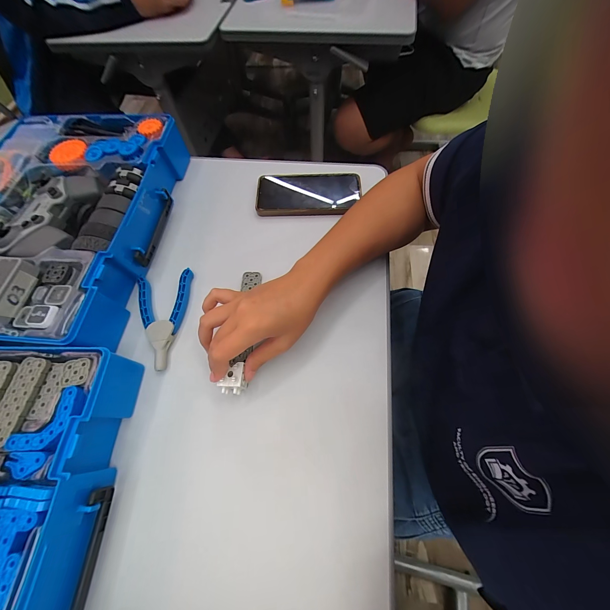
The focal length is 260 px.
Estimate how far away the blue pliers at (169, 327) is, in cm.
32.5
